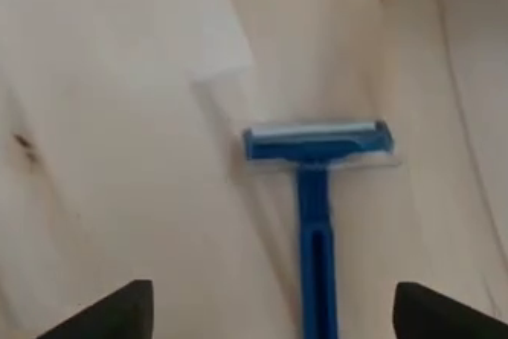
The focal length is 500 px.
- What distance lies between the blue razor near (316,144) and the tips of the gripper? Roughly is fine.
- 54 mm
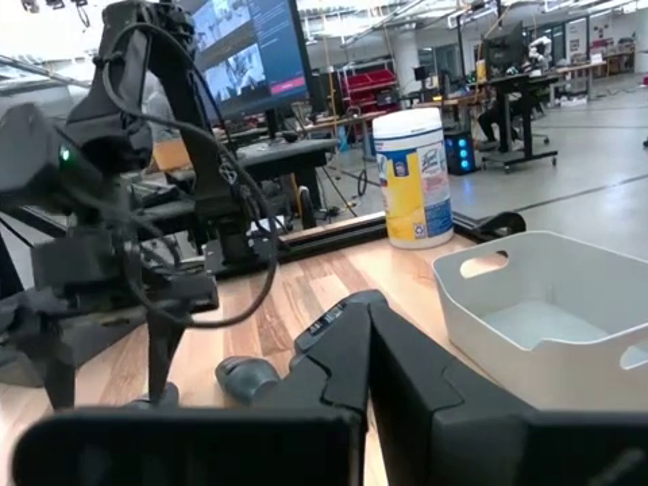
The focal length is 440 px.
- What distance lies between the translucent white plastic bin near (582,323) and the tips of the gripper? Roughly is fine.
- 398 mm
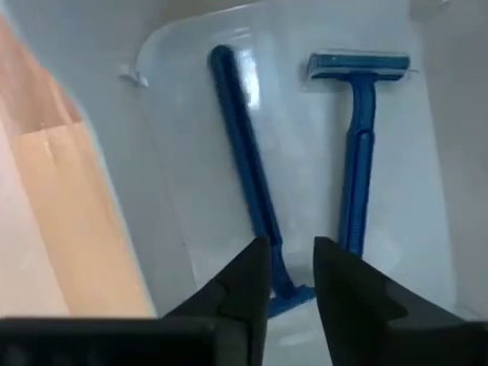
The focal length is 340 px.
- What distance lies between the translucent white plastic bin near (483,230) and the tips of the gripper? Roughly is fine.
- 95 mm
